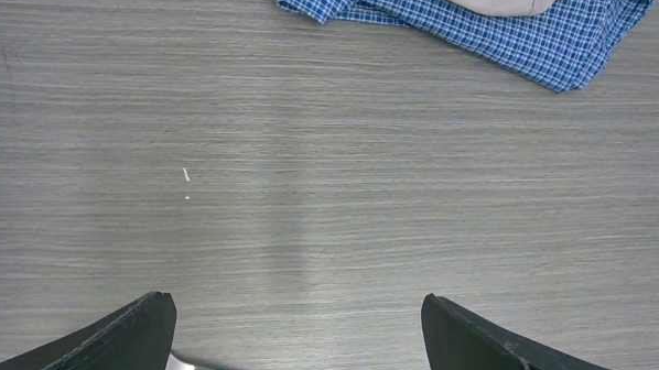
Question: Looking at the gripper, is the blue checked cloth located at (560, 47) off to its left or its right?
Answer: Right

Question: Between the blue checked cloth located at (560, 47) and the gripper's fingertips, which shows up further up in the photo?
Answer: The blue checked cloth located at (560, 47)

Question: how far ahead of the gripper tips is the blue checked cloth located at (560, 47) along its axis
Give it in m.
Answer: 0.268 m

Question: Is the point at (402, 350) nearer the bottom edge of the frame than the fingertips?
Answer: Yes

